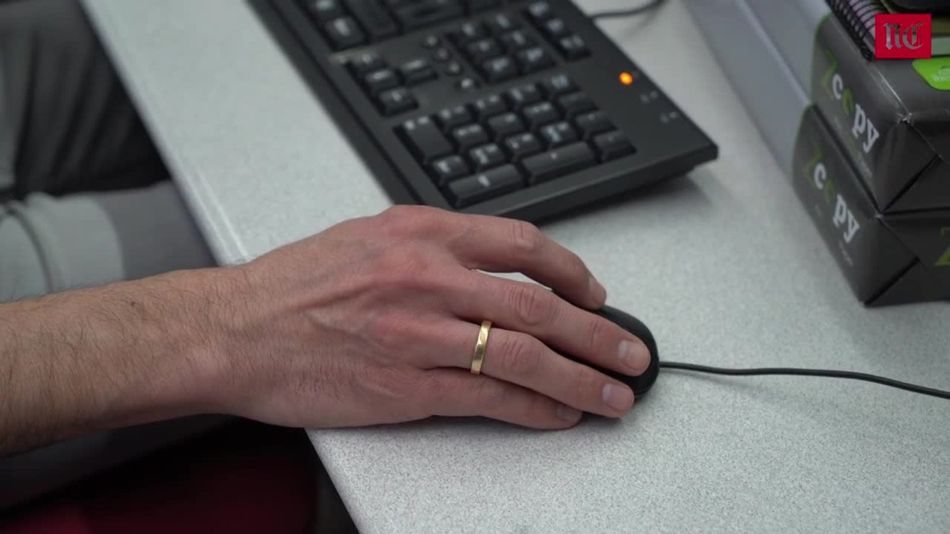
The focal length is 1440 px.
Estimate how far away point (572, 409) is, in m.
0.608
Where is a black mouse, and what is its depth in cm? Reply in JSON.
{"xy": [643, 336], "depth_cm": 61.9}
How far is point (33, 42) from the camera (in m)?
0.885
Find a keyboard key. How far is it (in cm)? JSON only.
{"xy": [485, 185], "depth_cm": 67.7}
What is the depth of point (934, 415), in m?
0.607
